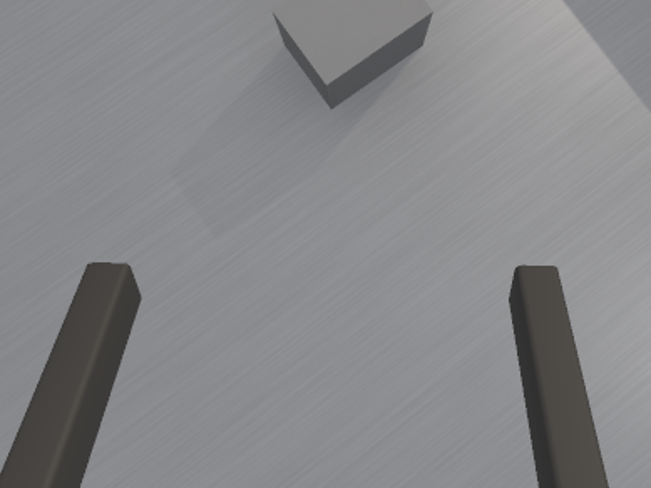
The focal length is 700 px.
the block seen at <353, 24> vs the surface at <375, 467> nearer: the block seen at <353, 24>
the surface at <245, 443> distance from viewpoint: 0.236 m
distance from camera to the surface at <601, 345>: 0.230 m
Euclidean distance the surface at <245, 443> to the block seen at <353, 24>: 0.137 m
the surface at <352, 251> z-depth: 0.235 m
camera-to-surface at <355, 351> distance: 0.234 m
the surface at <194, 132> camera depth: 0.237 m
